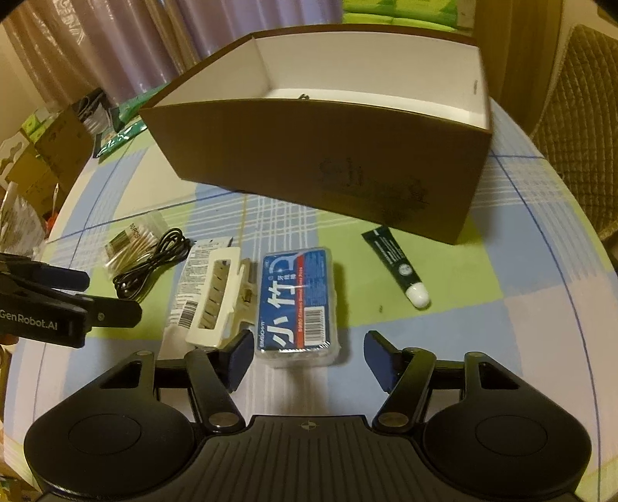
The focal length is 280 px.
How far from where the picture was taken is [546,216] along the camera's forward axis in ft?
0.72

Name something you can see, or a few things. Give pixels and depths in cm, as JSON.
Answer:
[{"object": "blue floss case", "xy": [297, 304], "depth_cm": 19.2}]

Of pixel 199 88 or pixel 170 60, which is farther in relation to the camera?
pixel 170 60

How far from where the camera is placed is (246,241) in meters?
0.27

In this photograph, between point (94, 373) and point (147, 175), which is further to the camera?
point (147, 175)

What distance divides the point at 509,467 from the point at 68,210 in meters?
0.62

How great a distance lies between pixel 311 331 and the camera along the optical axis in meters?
0.18

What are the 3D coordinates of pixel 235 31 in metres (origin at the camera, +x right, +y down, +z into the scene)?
(-0.359, -1.174, 1.039)

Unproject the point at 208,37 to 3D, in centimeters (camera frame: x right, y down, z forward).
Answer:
(-47.8, -111.6, 100.1)

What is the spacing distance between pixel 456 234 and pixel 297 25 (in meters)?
1.39

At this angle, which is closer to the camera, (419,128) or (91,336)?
(419,128)

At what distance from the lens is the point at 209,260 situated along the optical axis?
0.23 meters

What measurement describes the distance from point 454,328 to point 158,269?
0.28 m

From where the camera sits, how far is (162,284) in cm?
26.5

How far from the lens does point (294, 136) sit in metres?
0.20

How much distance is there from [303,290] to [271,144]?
121 mm

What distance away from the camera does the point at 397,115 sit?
14.8 cm

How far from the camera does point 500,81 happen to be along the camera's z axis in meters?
0.55
